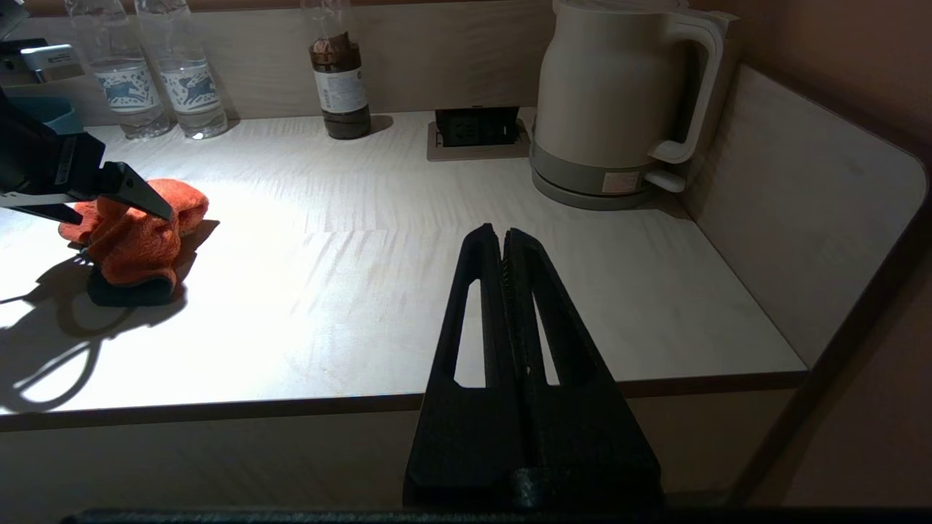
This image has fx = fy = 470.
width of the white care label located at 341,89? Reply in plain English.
I'd say 60 mm.
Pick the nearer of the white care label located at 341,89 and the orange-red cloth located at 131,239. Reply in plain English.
The orange-red cloth, by the look of it.
